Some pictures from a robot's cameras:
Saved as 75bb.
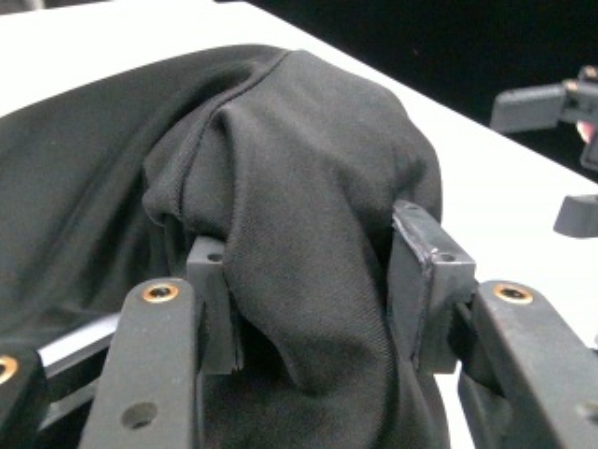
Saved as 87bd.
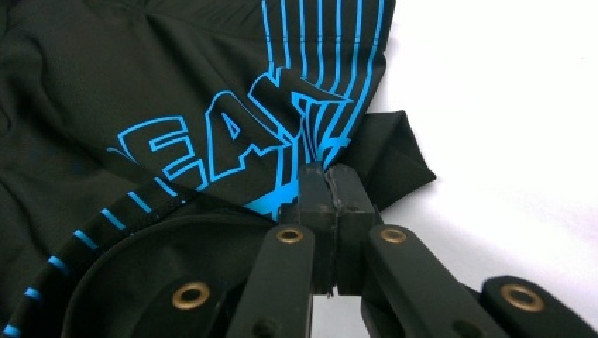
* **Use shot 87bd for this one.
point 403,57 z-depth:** 0.174 meters
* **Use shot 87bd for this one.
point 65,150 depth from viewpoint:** 0.184 meters
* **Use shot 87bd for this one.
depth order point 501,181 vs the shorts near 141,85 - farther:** the shorts near 141,85
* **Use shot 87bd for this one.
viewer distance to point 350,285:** 0.081 meters
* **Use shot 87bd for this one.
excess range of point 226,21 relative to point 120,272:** 0.076 meters
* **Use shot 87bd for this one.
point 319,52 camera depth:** 0.172 meters
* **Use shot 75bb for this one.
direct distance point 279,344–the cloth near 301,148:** 0.046 meters
